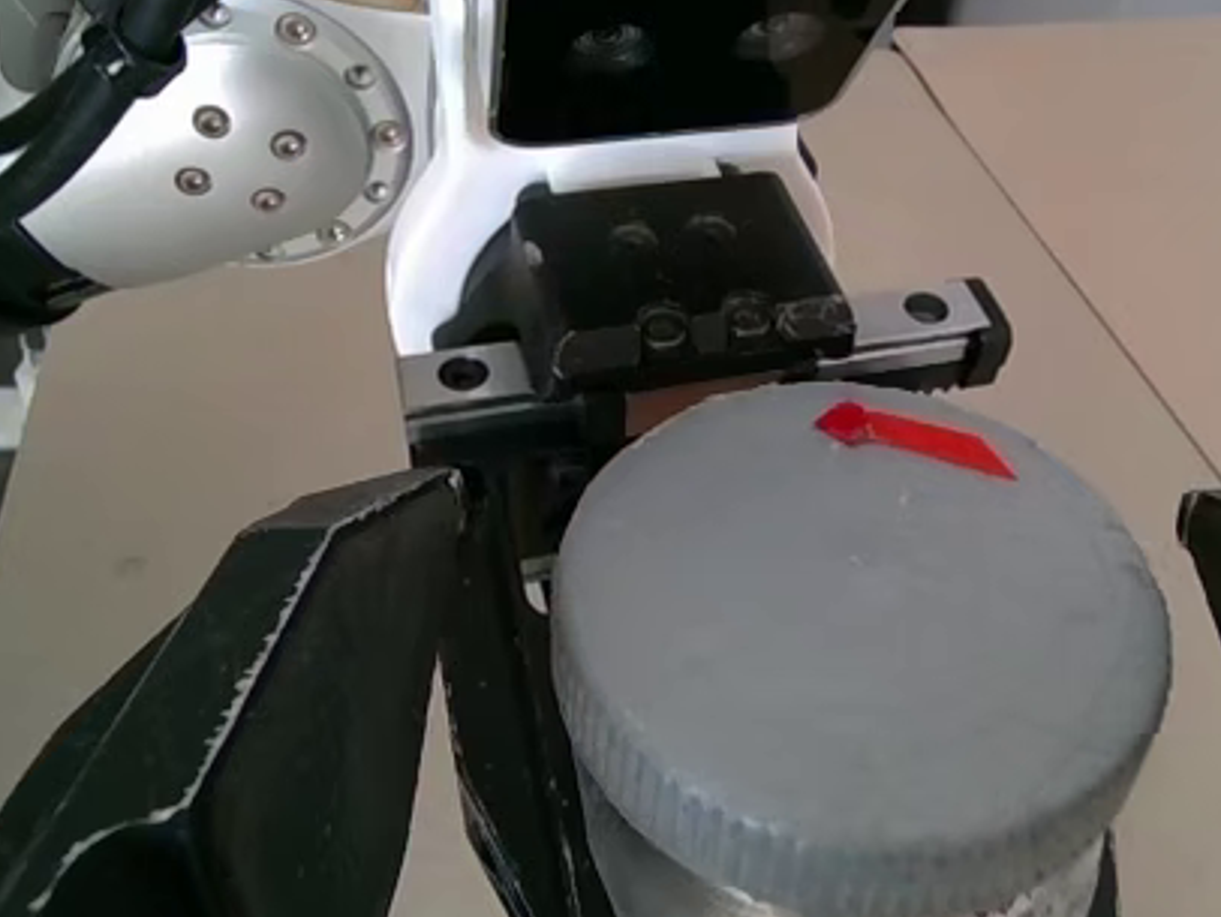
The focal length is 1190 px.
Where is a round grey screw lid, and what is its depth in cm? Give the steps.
Location: (864, 668)
Edge pixels: (560, 553), (1145, 748)
Span in pixels = √((1145 − 560)² + (748 − 553)²) = 617 px
True span ≈ 4.4 cm
Distance = focal length × true span / span in pixels = 1190 × 4.4 / 617 = 8.5 cm
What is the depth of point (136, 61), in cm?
12.7
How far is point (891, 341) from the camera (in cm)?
14.7
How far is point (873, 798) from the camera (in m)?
0.074
